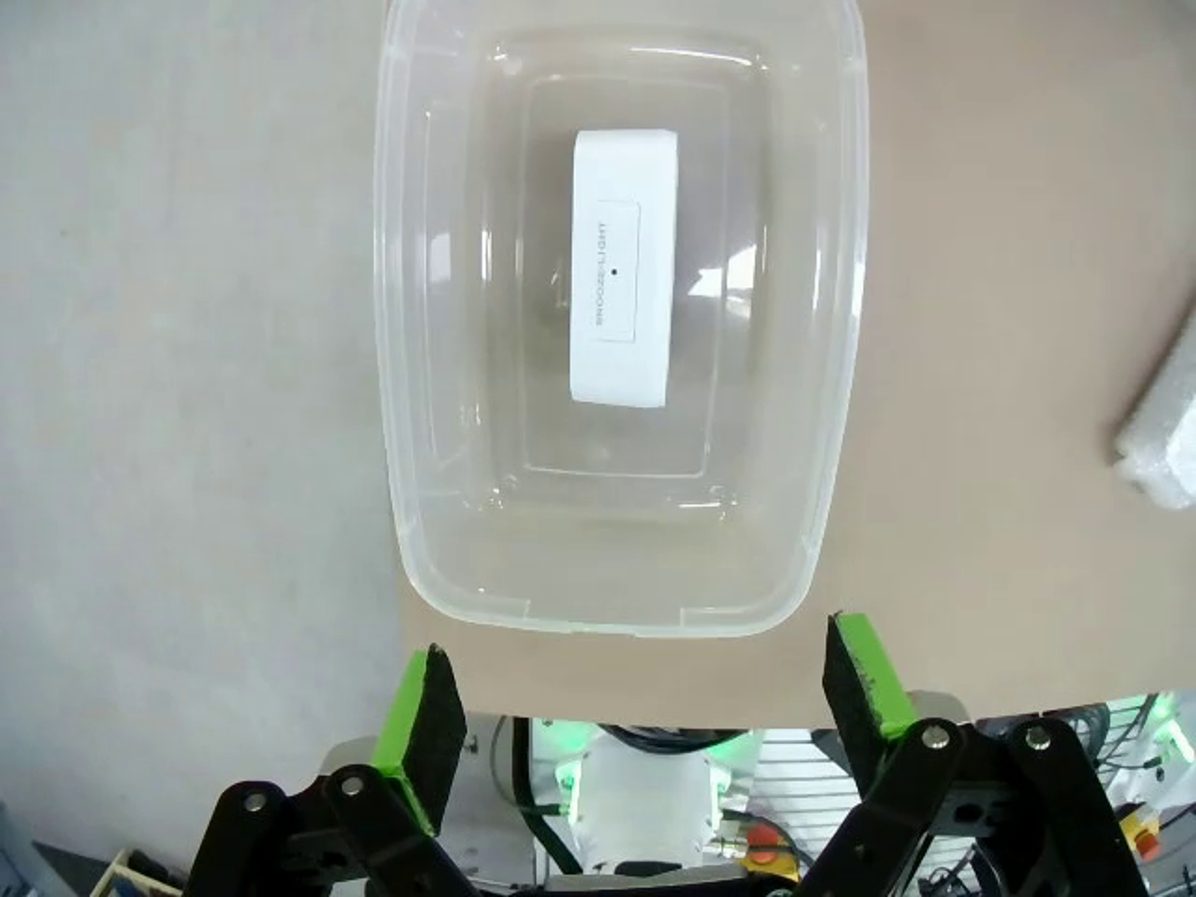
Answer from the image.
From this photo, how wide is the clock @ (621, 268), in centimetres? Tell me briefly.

From the image, the width of the clock @ (621, 268) is estimated at 4.8 centimetres.

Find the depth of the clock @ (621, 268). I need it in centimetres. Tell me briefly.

The estimated depth of the clock @ (621, 268) from the camera is 30.7 centimetres.

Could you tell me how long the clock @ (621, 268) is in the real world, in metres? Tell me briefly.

Physically, the clock @ (621, 268) is about 0.134 metres in length.

